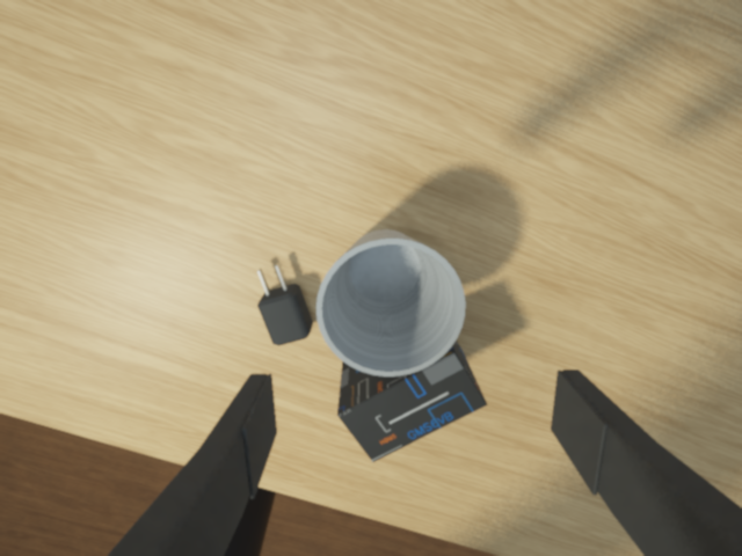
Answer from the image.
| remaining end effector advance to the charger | 15.7 cm |
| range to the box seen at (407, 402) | 25.1 cm |
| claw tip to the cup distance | 18.0 cm |
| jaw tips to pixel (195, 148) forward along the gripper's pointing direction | 17.8 cm |
